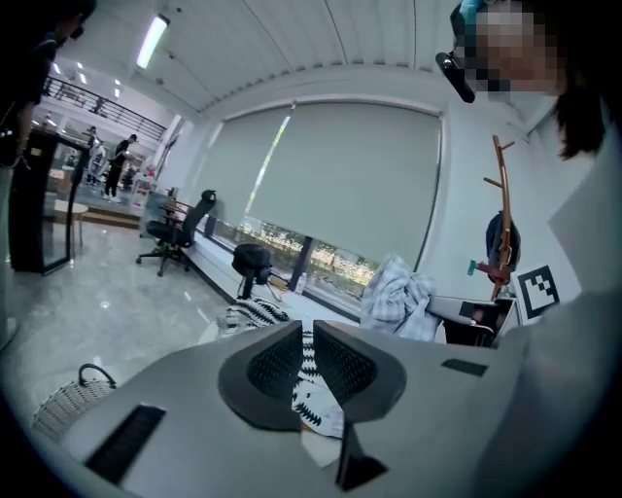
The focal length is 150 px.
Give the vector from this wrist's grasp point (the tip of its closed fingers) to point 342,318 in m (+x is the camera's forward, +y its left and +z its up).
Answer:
(1.031, -0.292, -0.524)

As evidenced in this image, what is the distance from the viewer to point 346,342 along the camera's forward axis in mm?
73

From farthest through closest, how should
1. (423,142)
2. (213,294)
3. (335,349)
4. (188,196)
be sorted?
1. (188,196)
2. (213,294)
3. (423,142)
4. (335,349)

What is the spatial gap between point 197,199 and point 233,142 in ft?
3.616

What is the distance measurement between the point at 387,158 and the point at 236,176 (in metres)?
1.770

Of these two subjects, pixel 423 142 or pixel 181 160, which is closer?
pixel 423 142

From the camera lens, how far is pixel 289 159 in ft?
4.720

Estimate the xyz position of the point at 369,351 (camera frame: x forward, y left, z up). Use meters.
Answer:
(0.062, -0.032, -0.051)

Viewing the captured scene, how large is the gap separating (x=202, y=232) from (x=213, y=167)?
108.3 cm

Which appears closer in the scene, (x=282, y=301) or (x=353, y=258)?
(x=282, y=301)

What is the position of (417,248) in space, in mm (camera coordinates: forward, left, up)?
(951, -830, 7)

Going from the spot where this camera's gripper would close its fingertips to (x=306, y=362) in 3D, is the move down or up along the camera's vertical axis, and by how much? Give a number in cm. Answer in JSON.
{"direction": "down", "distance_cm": 42.3}

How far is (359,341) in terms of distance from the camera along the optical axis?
2.82 inches

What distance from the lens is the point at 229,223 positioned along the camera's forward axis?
1702 millimetres

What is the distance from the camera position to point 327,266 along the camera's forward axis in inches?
53.61

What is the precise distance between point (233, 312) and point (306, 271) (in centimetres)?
81.9

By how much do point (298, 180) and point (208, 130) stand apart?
97.62 inches

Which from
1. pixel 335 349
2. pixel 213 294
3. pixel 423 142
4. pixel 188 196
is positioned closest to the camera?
pixel 335 349

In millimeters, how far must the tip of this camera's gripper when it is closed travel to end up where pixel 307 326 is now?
842

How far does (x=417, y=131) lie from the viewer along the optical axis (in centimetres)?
95.6

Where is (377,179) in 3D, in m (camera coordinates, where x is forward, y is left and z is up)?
(1.091, -0.593, 0.585)

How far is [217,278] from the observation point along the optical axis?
4.792 ft

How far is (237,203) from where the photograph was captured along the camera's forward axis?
1.677 metres

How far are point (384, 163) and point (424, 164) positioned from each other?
34.9 centimetres

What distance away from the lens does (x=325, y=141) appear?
51.01 inches

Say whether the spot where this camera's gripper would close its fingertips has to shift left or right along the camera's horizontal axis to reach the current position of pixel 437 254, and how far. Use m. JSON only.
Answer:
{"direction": "right", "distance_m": 0.798}

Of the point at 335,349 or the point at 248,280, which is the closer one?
the point at 335,349
